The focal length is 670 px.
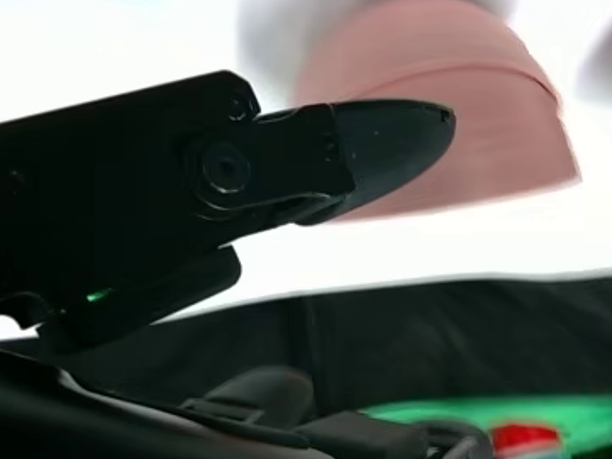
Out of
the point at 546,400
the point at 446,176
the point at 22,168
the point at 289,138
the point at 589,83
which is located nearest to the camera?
the point at 22,168

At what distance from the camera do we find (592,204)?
504mm

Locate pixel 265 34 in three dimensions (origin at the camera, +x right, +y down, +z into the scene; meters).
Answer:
(-0.016, -0.080, 0.288)

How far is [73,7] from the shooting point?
26.1cm

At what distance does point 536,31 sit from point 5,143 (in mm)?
287

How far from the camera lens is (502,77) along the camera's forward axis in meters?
0.251

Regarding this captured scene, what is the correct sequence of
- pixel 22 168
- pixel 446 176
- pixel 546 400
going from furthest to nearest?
1. pixel 546 400
2. pixel 446 176
3. pixel 22 168

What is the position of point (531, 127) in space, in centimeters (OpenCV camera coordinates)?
(8.4, -3.8, 24.8)

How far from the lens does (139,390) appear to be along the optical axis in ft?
2.631

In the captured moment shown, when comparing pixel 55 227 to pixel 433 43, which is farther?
pixel 433 43

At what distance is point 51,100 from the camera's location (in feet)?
1.001

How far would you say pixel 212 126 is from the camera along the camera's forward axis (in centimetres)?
9.1

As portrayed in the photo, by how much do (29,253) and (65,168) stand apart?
1.0cm

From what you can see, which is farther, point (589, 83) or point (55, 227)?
point (589, 83)

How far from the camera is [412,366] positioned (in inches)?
33.28

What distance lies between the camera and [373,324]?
86.7cm

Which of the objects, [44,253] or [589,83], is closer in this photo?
[44,253]

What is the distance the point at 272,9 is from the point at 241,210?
0.659ft

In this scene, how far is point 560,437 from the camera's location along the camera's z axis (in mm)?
838

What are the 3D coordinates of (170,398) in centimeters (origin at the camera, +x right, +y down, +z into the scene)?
(-16.2, 20.4, 80.3)

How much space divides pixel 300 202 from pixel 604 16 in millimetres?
266

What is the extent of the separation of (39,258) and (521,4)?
27.0cm

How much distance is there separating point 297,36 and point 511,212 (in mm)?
266
